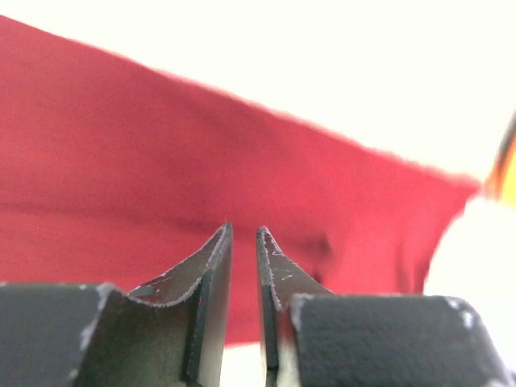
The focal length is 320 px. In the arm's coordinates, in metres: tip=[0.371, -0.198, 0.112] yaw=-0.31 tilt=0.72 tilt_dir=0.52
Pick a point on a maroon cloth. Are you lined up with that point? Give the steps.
Maroon cloth: pixel (127, 160)
Spot straight below the gripper: (179, 176)
Gap right in the image ≈ -0.034 m
Gap up in the image ≈ 0.017 m
Image right, in the arm's axes = (cos(yaw), sin(yaw)) = (cos(-0.31), sin(-0.31)) = (0.952, -0.305)
Image up, in the arm's axes = (-sin(yaw), cos(yaw)) = (0.305, 0.952)
Move = gap right × image right + gap up × image up = -0.034 × (0.952, -0.305) + 0.017 × (0.305, 0.952) = (-0.027, 0.027) m
New position = tip + move = (0.371, -0.198) + (-0.027, 0.027) = (0.344, -0.171) m
Distance to move = √((-0.027)² + 0.027²) = 0.038 m
Lined up (within 0.02 m)? 0.038 ≥ 0.02, so no
